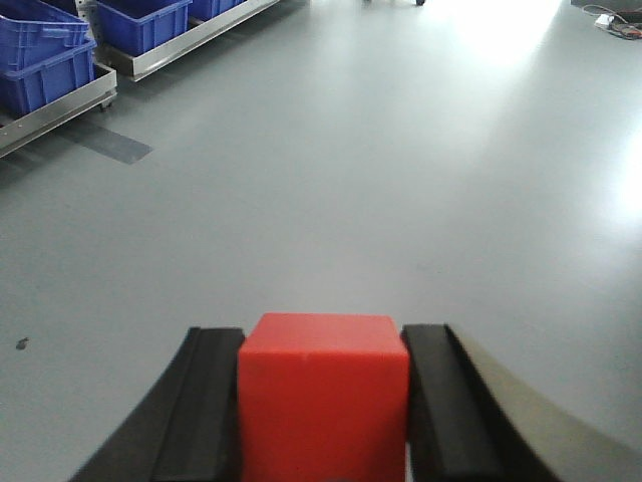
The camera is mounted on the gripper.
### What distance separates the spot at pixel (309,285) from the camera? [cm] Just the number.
143.8

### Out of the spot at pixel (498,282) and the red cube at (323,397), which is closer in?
red cube at (323,397)

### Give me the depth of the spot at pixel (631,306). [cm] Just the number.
145.3

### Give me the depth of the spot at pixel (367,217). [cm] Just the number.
168.5

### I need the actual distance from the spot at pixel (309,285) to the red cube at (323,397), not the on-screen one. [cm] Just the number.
134.4

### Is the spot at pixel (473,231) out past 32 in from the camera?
Yes.

